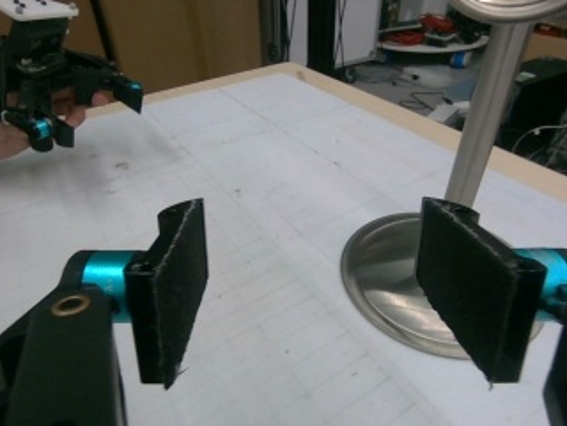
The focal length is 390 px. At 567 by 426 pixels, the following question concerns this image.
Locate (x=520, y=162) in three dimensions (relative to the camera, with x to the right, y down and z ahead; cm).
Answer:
(27.0, -5.8, 44.6)

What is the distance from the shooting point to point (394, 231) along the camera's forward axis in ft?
1.09

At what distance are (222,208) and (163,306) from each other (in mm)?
311

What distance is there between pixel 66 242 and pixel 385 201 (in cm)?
30.1

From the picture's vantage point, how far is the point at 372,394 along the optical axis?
0.748 feet

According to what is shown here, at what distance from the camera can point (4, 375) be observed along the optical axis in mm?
59

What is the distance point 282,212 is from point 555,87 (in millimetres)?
1562

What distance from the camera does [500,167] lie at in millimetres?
437

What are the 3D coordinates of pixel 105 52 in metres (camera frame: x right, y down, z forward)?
(-0.785, -0.707, 1.662)

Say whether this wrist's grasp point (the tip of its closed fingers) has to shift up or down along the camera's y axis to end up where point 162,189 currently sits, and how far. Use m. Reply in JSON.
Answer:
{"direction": "up", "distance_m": 0.034}

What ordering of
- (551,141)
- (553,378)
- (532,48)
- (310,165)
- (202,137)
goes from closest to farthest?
1. (553,378)
2. (310,165)
3. (202,137)
4. (551,141)
5. (532,48)

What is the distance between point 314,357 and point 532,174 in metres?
0.33

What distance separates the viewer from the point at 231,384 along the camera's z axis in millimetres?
235

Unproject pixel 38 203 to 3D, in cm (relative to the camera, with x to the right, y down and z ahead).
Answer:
(-26.0, -1.0, 39.7)

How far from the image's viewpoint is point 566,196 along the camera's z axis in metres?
0.39

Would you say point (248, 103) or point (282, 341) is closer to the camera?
point (282, 341)

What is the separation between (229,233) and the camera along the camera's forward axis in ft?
1.14

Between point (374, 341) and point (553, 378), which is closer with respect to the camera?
point (553, 378)

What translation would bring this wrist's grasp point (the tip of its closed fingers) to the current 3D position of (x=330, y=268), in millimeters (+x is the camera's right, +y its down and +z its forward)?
(32, 36, 197)

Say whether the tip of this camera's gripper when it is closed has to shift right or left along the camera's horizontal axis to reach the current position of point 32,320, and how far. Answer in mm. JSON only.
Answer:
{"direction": "left", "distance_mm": 44}

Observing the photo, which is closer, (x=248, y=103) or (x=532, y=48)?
(x=248, y=103)

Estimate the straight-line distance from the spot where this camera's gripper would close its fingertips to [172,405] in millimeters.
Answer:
170

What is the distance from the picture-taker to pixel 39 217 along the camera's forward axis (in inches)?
14.88

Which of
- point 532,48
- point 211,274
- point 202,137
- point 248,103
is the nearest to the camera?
point 211,274

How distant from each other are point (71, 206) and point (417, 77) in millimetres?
2518

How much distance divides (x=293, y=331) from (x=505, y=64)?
8.02 inches

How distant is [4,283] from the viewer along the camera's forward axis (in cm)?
30.8
